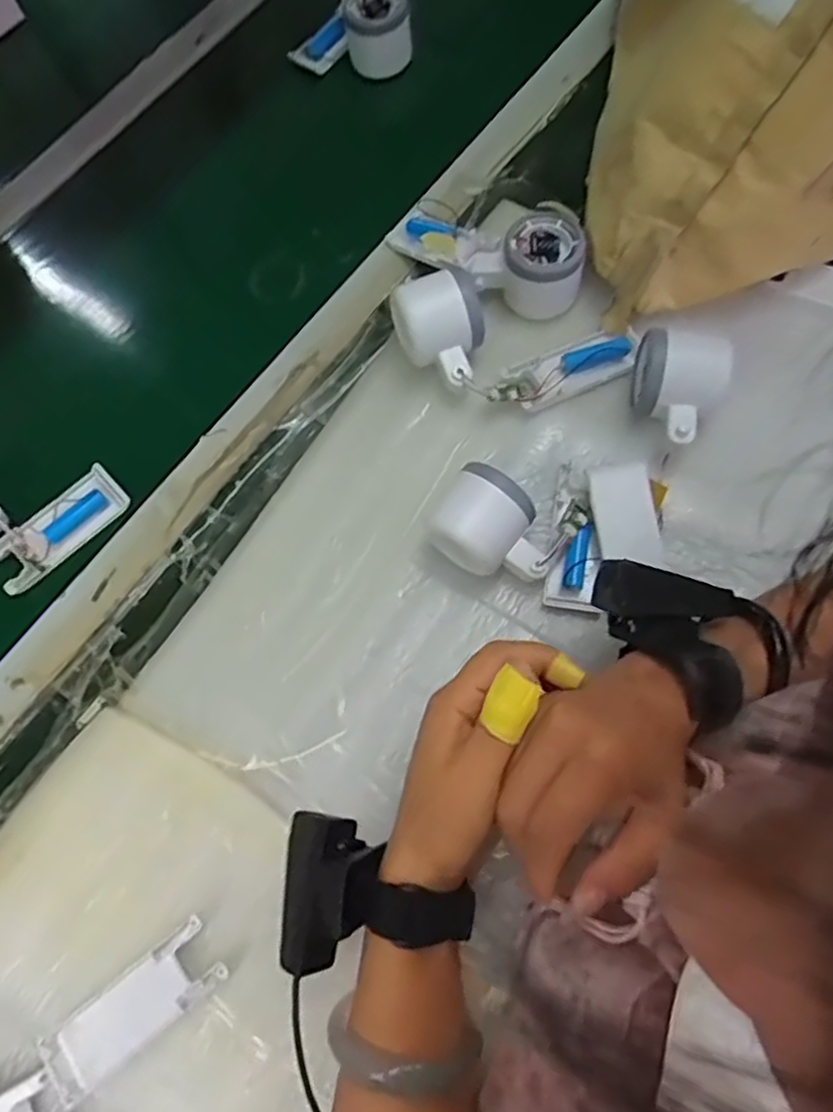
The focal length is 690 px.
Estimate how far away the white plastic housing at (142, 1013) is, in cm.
38.6
